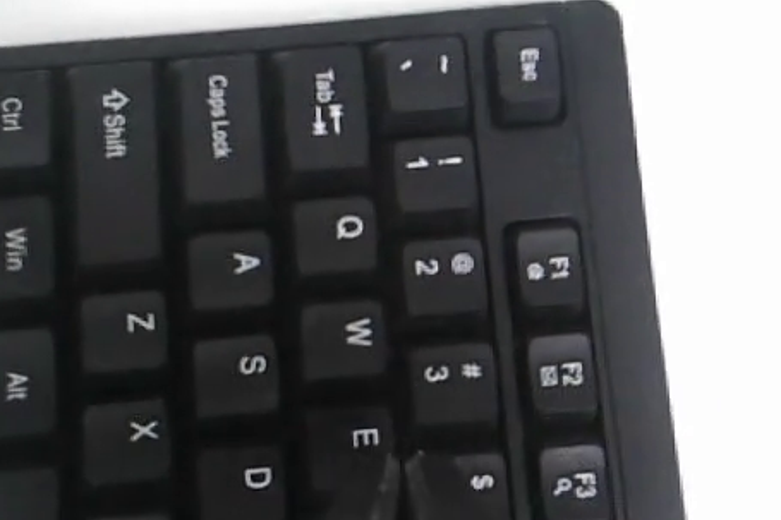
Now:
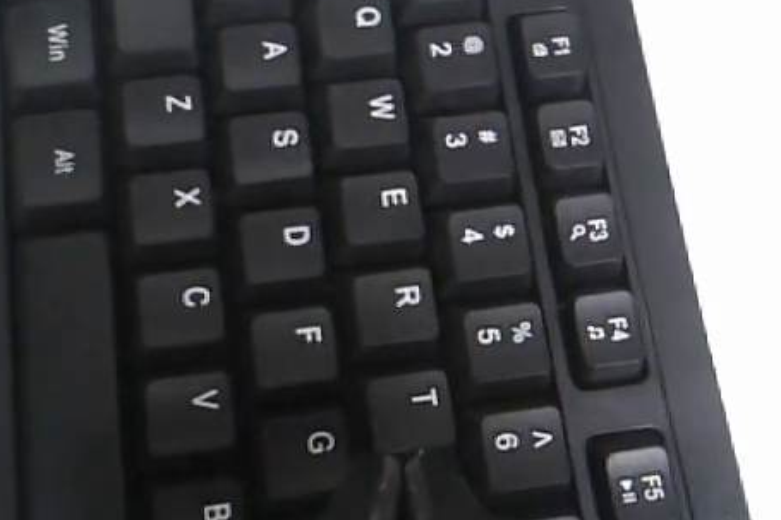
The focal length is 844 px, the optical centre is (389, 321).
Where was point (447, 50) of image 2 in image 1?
[433, 268]
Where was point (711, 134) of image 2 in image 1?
[726, 350]
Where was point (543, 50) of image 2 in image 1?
[539, 272]
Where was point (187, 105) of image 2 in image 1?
[150, 324]
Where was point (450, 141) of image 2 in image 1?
[430, 374]
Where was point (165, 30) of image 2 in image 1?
[130, 237]
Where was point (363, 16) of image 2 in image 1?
[344, 226]
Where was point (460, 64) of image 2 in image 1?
[447, 284]
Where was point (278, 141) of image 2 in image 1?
[245, 368]
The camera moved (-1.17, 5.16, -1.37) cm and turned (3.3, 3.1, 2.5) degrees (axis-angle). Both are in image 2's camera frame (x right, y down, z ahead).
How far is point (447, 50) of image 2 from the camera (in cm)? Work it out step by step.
Same point in image 1: (433, 268)
Lens distortion: small
Corrected for the turn = (433, 268) rotated by (-3.3, -3.1, -2.5) degrees = (386, 316)
Parallax in y = 316 - 50 = 266 px
Pixels from centre = 316 - 321 = -5 px
Depth = (focal length * move down - pixels from centre * move ahead) / parallax = (844 * 5.16 - (-5) * (-1.37)) / 266 = (4355.04 - 6.85) / 266 = 4348.19 / 266 = 16.3 cm
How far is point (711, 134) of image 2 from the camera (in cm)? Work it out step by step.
Same point in image 1: (726, 350)
Lens distortion: small
Corrected for the turn = (726, 350) rotated by (-3.3, -3.1, -2.5) degrees = (677, 384)
Parallax in y = 384 - 134 = 250 px
Pixels from centre = 384 - 321 = 63 px
Depth = (focal length * move down - pixels from centre * move ahead) / parallax = (844 * 5.16 - 63 * (-1.37)) / 250 = (4355.04 - (-86.31)) / 250 = 4441.35 / 250 = 17.8 cm
